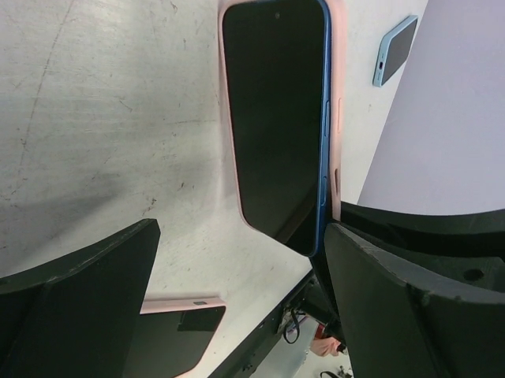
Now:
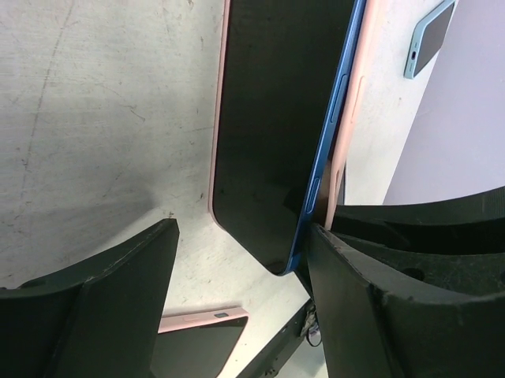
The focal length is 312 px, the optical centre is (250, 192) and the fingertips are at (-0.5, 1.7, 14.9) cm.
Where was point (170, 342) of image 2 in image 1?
[149, 325]
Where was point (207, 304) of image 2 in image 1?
[187, 292]
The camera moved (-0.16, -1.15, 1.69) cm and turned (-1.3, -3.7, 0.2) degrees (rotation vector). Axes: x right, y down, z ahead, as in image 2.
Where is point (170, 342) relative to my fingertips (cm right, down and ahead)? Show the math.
In image 1: (149, 325)
Lens distortion: small
Corrected for the turn = (149, 325) rotated by (1.3, 3.7, -0.2) degrees = (172, 315)
Disparity in y = 315 − 342 = -27 px
Pixels from centre = 315 − 192 = 123 px
Depth = (focal length × move down − pixels from centre × move ahead) ÷ disparity = (312 × (-1.15) − 123 × 1.69) ÷ (-27) = (-358.8 − 207.87) ÷ (-27) = -566.67 ÷ (-27) = 21.0 cm
Right of the camera ≈ -5.5 cm
Down from the camera ≈ 10.2 cm
Offset = (right, down, depth) − fingertips = (-5.5, 10.2, 21.0) − (-0.5, 1.7, 14.9) = (-5.0, 8.5, 6.1) cm
If I closed now, would that point be between the fingertips? no
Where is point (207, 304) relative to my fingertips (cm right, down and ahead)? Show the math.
In image 1: (187, 292)
Lens distortion: small
Corrected for the turn = (187, 292) rotated by (1.3, 3.7, -0.2) degrees = (208, 283)
Disparity in y = 283 − 304 = -21 px
Pixels from centre = 283 − 192 = 91 px
Depth = (focal length × move down − pixels from centre × move ahead) ÷ disparity = (312 × (-1.15) − 91 × 1.69) ÷ (-21) = (-358.8 − 153.79) ÷ (-21) = -512.59 ÷ (-21) = 24.4 cm
Right of the camera = (x − centre x) × depth ÷ focal length = (207 − 250) × 24.4 ÷ 312 = -3.4 cm
Down from the camera = (y − centre y) × depth ÷ focal length = (304 − 192) × 24.4 ÷ 312 = 8.8 cm
Offset = (right, down, depth) − fingertips = (-3.4, 8.8, 24.4) − (-0.5, 1.7, 14.9) = (-2.9, 7.1, 9.5) cm
If I closed now, would that point be between the fingertips? no
